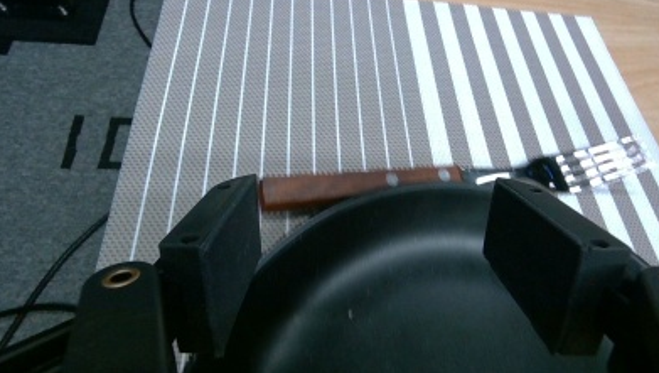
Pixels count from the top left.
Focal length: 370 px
(1) For this image, determine the depth of point <582, 309>. Report lengths in inches.
Solution: 2.8 in
(2) Report the depth value at point <275, 257>. Report lengths in inches.
Solution: 5.2 in
(3) How far away does the pan at pixel <420, 309> sit from the point where this was shot (inches)?
Solution: 5.8 in
(4) Give the depth of point <503, 64> relative to the camera. Report lengths in inches.
Solution: 9.2 in
